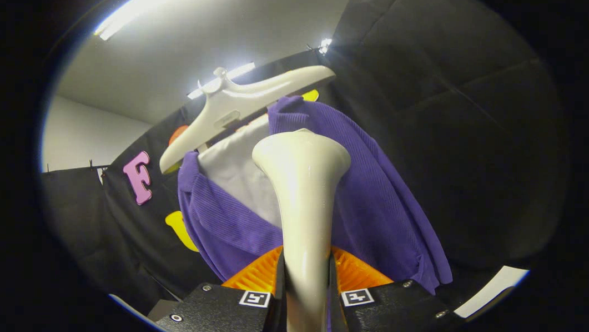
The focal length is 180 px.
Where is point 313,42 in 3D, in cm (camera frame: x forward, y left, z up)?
(217.8, -26.4, 218.7)

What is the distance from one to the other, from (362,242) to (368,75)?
2.635 feet

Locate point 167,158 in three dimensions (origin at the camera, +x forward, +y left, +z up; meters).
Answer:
(0.286, 0.242, 0.016)

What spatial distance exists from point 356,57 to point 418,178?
0.708m

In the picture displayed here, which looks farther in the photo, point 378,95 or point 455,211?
point 378,95

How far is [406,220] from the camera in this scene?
19.7 cm

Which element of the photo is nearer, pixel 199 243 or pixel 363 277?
pixel 363 277

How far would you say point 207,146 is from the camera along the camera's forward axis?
0.871 ft

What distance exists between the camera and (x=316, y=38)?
6.778ft

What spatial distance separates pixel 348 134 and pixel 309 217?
14.9 centimetres

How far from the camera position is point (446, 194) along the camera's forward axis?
0.528 m

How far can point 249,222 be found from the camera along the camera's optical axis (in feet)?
0.733

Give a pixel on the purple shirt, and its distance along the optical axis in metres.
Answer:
(377, 203), 0.205 metres

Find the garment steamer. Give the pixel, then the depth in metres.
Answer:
(303, 203), 0.117 metres

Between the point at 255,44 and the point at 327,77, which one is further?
the point at 255,44

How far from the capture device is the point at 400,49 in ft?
1.492

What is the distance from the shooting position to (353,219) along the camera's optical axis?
0.207 metres

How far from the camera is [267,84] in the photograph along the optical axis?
273 mm

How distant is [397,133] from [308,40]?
2.449 m
